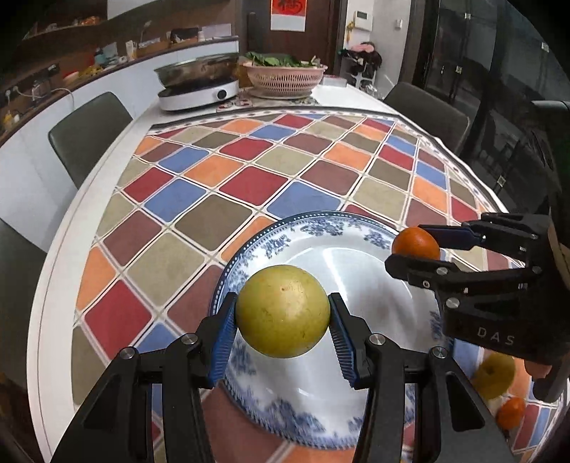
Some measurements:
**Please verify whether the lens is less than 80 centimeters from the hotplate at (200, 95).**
Yep.

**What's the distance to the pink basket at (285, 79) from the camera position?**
47.5 centimeters.

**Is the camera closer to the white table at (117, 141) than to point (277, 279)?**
Nope.

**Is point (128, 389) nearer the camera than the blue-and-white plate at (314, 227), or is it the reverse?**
Point (128, 389).

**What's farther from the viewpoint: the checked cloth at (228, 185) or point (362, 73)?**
Point (362, 73).

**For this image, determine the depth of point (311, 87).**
53.8 centimeters.

